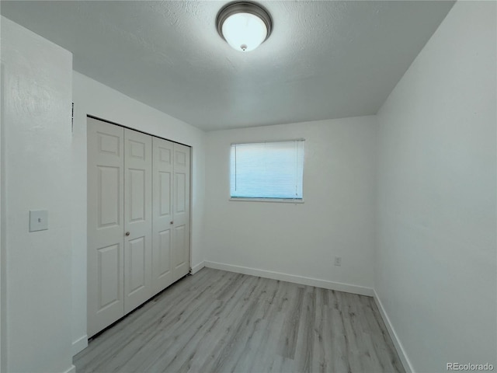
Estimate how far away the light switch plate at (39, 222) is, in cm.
123.9
